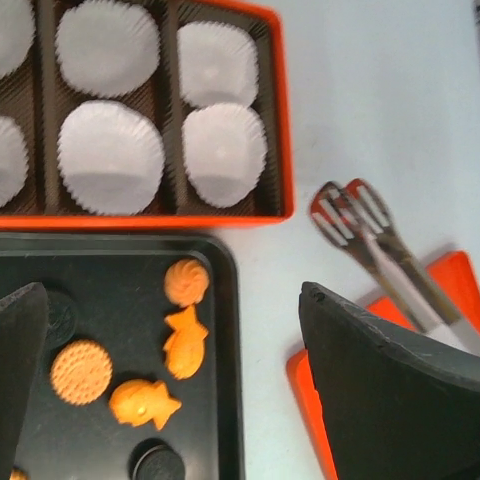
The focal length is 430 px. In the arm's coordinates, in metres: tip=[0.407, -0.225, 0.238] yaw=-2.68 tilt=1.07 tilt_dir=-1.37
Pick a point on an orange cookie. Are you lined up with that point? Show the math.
Orange cookie: pixel (82, 367)
Going straight down, the gripper lands at: (56, 296)
Gap right in the picture ≈ 0.021 m
Gap up in the picture ≈ -0.056 m
Picture right, in the arm's axes = (cos(yaw), sin(yaw)) = (cos(-2.68), sin(-2.68)) = (-0.895, -0.445)
Picture up, in the arm's axes = (-sin(yaw), cos(yaw)) = (0.445, -0.895)
Move = gap right * picture right + gap up * picture up = 0.021 * (-0.895, -0.445) + (-0.056) * (0.445, -0.895) = (-0.044, 0.041) m
Goal = tip + move = (0.407, -0.225) + (-0.044, 0.041) = (0.363, -0.184) m
Distance to move = sqrt((-0.044)^2 + 0.041^2) = 0.060 m
Lined up (within 0.02 m)? 0.060 >= 0.02, so no
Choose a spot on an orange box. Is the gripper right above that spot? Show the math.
Orange box: pixel (46, 215)
Going straight down, the gripper lands at: (56, 296)
Gap right in the picture ≈ -0.018 m
Gap up in the picture ≈ 0.055 m
Picture right, in the arm's axes = (cos(yaw), sin(yaw)) = (cos(-2.68), sin(-2.68)) = (-0.895, -0.445)
Picture up, in the arm's axes = (-sin(yaw), cos(yaw)) = (0.445, -0.895)
Move = gap right * picture right + gap up * picture up = -0.018 * (-0.895, -0.445) + 0.055 * (0.445, -0.895) = (0.041, -0.041) m
Goal = tip + move = (0.407, -0.225) + (0.041, -0.041) = (0.448, -0.266) m
Distance to move = sqrt(0.041^2 + (-0.041)^2) = 0.058 m
Lined up (within 0.02 m)? 0.058 >= 0.02, so no
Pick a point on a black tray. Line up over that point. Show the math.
Black tray: pixel (102, 269)
Going straight down, the gripper lands at: (56, 296)
Gap right in the picture ≈ 0.038 m
Gap up in the picture ≈ 0.022 m
Picture right, in the arm's axes = (cos(yaw), sin(yaw)) = (cos(-2.68), sin(-2.68)) = (-0.895, -0.445)
Picture up, in the arm's axes = (-sin(yaw), cos(yaw)) = (0.445, -0.895)
Move = gap right * picture right + gap up * picture up = 0.038 * (-0.895, -0.445) + 0.022 * (0.445, -0.895) = (-0.024, -0.037) m
Goal = tip + move = (0.407, -0.225) + (-0.024, -0.037) = (0.383, -0.262) m
Distance to move = sqrt((-0.024)^2 + (-0.037)^2) = 0.044 m
Lined up before moving (within 0.02 m)? 0.044 >= 0.02, so no
